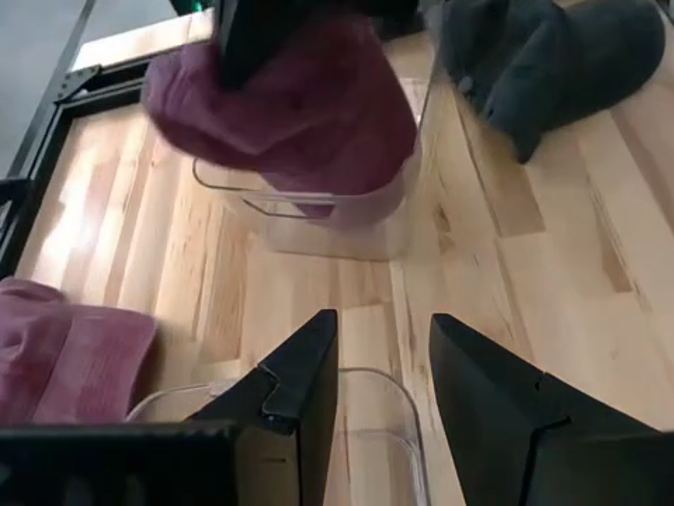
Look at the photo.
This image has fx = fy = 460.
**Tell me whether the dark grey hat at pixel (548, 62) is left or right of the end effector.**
Going by the photo, right.

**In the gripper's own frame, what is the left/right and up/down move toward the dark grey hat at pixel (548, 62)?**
Shift 0.158 m to the right and 0.081 m up.

